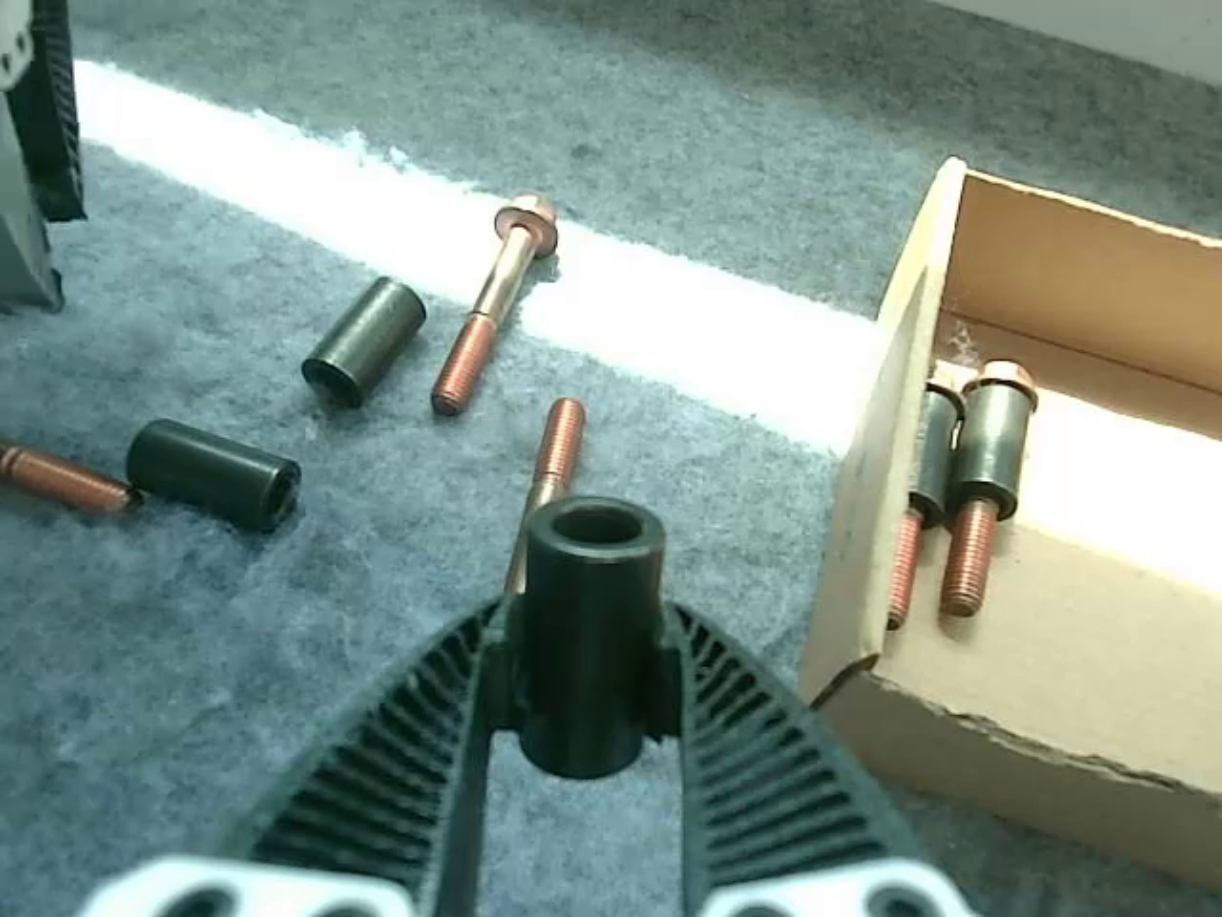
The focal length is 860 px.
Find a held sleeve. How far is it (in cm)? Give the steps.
Position in the image: (589, 575)
Opposite edges: (579, 780), (601, 498)
Span in the image = sqrt((601 - 579)^2 + (780 - 498)^2) = 283 px
Real span: about 3.9 cm
Distance = focal length * real span / span in the image = 860 * 3.9 / 283 = 11.9 cm
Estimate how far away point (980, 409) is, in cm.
22.5
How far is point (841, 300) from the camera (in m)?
0.268
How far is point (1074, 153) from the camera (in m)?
0.327
